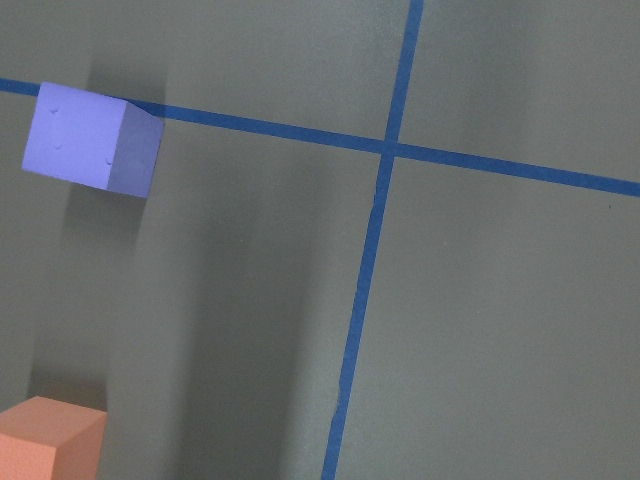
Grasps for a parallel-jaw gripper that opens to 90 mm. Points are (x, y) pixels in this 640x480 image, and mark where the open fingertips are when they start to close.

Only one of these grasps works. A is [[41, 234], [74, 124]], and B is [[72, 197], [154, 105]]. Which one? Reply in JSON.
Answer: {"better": "B", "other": "finger_hits_object"}

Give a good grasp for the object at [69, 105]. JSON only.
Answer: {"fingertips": [[86, 198], [110, 90]]}

